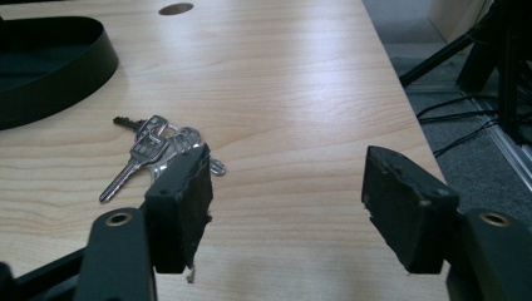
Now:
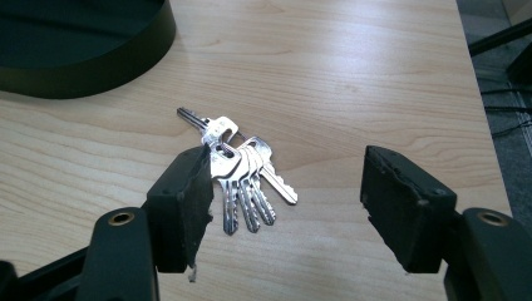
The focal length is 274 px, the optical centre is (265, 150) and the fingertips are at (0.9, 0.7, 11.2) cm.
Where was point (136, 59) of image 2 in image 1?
[74, 84]
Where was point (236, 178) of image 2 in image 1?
[163, 162]
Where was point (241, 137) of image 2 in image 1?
[172, 129]
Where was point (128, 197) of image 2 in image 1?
[58, 198]
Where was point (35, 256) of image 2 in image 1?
out of view
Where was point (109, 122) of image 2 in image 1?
[46, 140]
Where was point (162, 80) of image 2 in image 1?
[101, 101]
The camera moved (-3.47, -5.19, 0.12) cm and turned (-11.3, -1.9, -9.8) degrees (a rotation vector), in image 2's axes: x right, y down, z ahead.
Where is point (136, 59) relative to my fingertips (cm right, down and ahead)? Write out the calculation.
In image 1: (74, 84)
Lens distortion: small
Corrected for the turn = (74, 84) rotated by (11.3, 1.9, 9.8) degrees = (92, -8)
Shift in y = -8 − 59 = -67 px
Pixels from centre = -8 − 150 = -158 px
Depth = (focal length × move down − pixels from centre × move ahead) ÷ shift = (274 × (-5.19) − (-158) × 0.12) ÷ (-67) = (-1422.06 − (-18.96)) ÷ (-67) = -1403.1 ÷ (-67) = 20.9 cm
Right of the camera ≈ -10.0 cm
Down from the camera ≈ -7.0 cm
Offset = (right, down, depth) − fingertips = (-10.0, -7.0, 20.9) − (0.9, 0.7, 11.2) = (-10.9, -7.7, 9.7) cm
If I closed now, would that point be between the fingertips? no
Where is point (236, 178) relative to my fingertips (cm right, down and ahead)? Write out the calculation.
In image 1: (163, 162)
Lens distortion: small
Corrected for the turn = (163, 162) rotated by (11.3, 1.9, 9.8) degrees = (176, 91)
Shift in y = 91 − 178 = -87 px
Pixels from centre = 91 − 150 = -59 px
Depth = (focal length × move down − pixels from centre × move ahead) ÷ shift = (274 × (-5.19) − (-59) × 0.12) ÷ (-87) = (-1422.06 − (-7.08)) ÷ (-87) = -1414.98 ÷ (-87) = 16.3 cm
Right of the camera = (x − centre x) × depth ÷ focal length = (236 − 265) × 16.3 ÷ 274 = -1.7 cm
Down from the camera = (y − centre y) × depth ÷ focal length = (178 − 150) × 16.3 ÷ 274 = 1.7 cm
Offset = (right, down, depth) − fingertips = (-1.7, 1.7, 16.3) − (0.9, 0.7, 11.2) = (-2.6, 1.0, 5.1) cm
If I closed now, would that point be between the fingertips? no
